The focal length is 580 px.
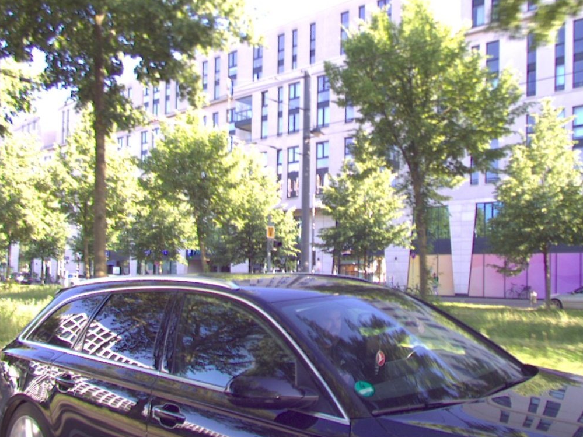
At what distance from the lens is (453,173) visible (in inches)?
753

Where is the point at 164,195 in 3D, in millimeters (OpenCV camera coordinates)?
(-5639, -967, 26196)

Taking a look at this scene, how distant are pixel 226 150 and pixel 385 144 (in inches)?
296

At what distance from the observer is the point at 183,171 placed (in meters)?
24.0

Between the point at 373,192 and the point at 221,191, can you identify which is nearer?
the point at 221,191

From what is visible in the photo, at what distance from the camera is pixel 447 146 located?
59.5 feet

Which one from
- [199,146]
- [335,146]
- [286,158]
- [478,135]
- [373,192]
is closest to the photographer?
[478,135]

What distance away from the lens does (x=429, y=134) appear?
17747 millimetres

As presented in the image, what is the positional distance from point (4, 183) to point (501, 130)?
32.1 meters

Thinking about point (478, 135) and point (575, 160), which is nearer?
point (478, 135)

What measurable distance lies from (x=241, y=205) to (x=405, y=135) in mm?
9289

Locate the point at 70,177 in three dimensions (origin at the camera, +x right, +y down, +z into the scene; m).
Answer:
(-11.53, -2.08, 30.67)

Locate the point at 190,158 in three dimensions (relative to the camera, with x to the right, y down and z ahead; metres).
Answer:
(-4.04, -2.29, 23.54)

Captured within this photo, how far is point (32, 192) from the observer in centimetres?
3704

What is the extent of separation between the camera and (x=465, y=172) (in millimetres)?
18936

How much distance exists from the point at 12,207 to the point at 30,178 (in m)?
3.97

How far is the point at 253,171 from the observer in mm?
40066

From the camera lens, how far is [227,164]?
83.4ft

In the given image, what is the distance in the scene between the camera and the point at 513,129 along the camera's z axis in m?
17.7

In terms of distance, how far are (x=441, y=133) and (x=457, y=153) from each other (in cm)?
124

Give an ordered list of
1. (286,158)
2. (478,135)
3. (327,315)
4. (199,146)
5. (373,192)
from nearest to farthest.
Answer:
(327,315)
(478,135)
(199,146)
(373,192)
(286,158)

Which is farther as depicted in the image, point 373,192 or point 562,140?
point 373,192

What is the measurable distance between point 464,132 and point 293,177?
3537 cm
